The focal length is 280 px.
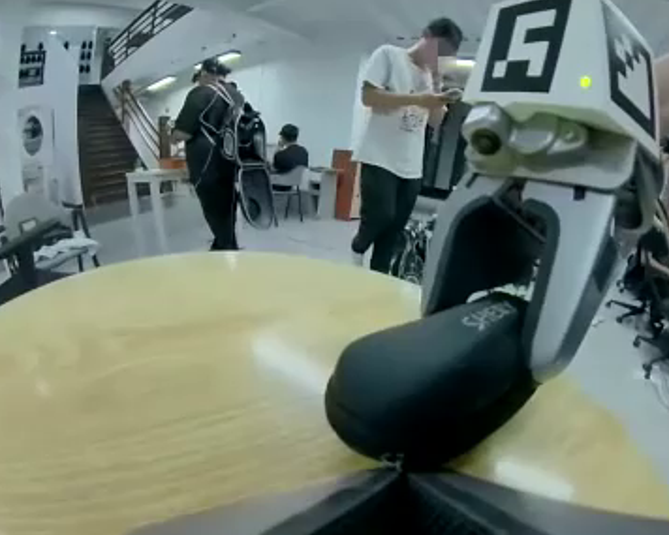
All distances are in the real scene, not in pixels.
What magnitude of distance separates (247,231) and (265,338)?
323.4 cm

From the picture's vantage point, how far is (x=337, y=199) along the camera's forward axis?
415.4cm

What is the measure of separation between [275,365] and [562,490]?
0.588 ft

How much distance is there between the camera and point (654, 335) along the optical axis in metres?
1.395

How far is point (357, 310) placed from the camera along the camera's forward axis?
0.245 meters

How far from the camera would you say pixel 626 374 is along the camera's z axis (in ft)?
3.686

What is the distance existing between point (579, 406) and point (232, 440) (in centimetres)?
21.7

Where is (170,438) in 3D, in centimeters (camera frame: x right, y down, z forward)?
(-8.4, 7.7, 11.7)

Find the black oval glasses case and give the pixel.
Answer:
[425,387]

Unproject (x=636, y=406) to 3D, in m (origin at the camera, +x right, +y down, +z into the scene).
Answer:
(1.665, 0.705, 0.885)

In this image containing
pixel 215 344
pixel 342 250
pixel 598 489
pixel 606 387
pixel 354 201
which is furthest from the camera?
pixel 354 201

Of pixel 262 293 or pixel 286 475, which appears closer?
pixel 286 475

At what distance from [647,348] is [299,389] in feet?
9.300

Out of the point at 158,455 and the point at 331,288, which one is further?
the point at 331,288

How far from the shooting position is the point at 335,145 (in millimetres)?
4026

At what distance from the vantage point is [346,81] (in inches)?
145.31

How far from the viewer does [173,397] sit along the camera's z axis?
142 mm

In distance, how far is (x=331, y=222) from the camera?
3.997m
